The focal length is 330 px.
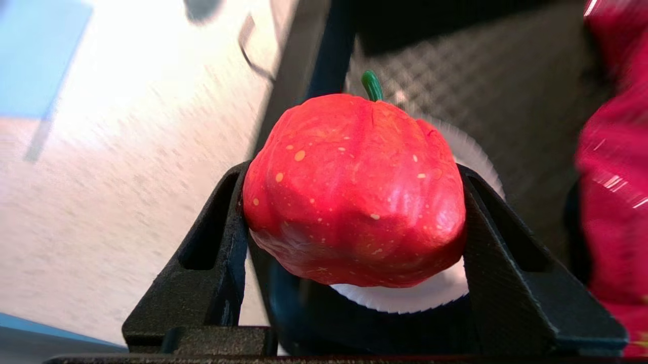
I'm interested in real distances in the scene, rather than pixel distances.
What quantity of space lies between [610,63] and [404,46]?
122 millimetres

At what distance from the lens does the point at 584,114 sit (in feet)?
0.631

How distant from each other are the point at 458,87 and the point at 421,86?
0.076 ft

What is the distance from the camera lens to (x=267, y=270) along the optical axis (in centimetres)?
18.1

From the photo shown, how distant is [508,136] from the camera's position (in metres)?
0.201

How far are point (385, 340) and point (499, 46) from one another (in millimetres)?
198

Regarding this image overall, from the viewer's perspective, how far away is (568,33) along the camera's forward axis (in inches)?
8.12

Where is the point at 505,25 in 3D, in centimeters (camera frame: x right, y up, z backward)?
(12.0, 10.3, -21.8)

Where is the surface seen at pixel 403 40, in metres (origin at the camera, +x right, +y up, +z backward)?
(0.055, 0.099, -0.234)

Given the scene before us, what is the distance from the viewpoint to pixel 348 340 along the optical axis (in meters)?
0.187

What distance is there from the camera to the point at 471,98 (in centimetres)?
21.2

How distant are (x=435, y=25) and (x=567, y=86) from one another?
0.093 m

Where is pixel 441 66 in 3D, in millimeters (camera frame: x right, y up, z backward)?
(78, 77, -222)

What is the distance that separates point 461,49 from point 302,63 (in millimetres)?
111

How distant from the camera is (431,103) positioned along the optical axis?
0.218 m

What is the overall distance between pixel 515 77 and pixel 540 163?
58 millimetres

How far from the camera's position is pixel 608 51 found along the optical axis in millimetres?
195

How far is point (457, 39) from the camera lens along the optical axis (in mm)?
224
